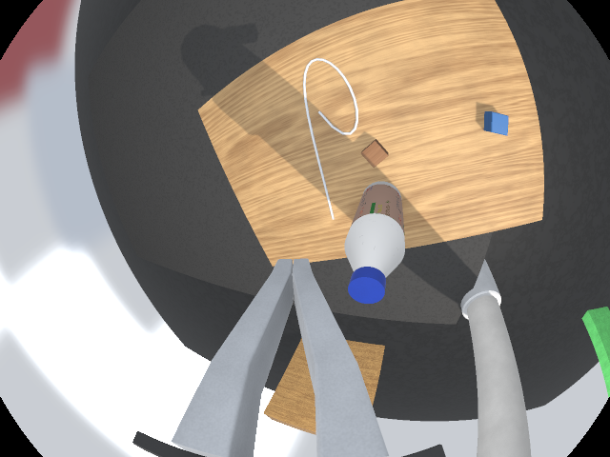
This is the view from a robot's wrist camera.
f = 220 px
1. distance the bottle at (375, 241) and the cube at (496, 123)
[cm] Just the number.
23
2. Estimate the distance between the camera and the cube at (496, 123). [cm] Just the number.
18
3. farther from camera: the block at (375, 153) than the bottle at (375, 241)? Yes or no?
yes
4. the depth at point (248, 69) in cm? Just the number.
28
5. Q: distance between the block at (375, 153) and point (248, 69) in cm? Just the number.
25
